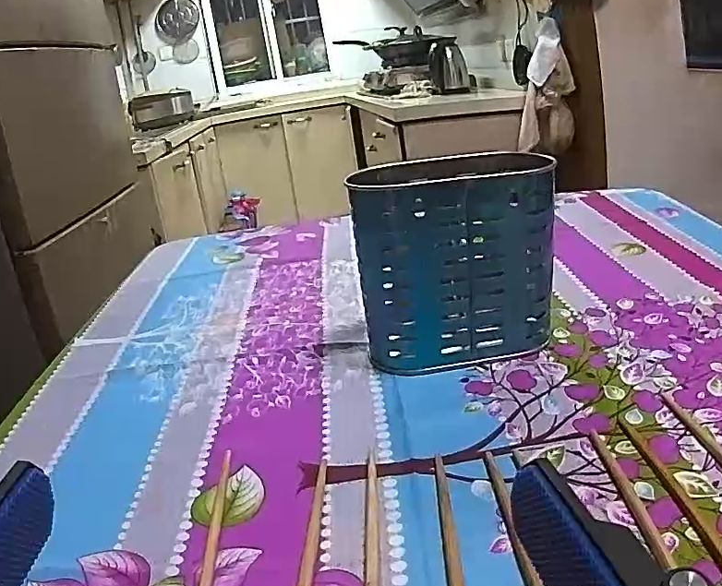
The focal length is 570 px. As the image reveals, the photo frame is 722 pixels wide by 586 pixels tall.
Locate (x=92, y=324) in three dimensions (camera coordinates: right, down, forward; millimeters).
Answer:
(-290, 34, 569)

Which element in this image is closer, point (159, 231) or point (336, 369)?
point (336, 369)

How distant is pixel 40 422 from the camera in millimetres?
398

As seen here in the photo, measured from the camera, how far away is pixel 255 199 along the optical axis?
3.19 m

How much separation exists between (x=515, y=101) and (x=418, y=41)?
64.0 cm

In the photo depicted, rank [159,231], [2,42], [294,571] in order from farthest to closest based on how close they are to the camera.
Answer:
[159,231] → [2,42] → [294,571]

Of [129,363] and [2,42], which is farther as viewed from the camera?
[2,42]

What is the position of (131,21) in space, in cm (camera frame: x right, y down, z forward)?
(-138.8, -172.7, 307.3)

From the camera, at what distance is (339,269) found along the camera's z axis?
62.8 cm

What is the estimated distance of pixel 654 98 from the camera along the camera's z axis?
1.52 meters

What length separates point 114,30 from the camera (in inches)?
114.59

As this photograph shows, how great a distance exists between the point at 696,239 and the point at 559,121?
109.5 centimetres

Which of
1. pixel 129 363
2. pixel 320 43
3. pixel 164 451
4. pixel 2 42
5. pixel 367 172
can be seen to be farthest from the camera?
pixel 320 43

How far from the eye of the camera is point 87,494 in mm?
319

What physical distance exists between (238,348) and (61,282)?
23.27 inches

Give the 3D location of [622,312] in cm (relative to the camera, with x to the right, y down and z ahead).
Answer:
(23.1, 1.6, 46.3)

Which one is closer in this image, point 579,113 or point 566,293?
point 566,293

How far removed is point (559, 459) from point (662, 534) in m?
0.08

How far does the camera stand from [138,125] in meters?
2.83

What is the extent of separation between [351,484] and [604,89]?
154.2 cm

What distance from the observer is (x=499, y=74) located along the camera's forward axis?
220.3cm

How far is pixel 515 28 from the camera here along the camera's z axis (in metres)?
1.92

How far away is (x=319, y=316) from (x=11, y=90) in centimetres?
68.6
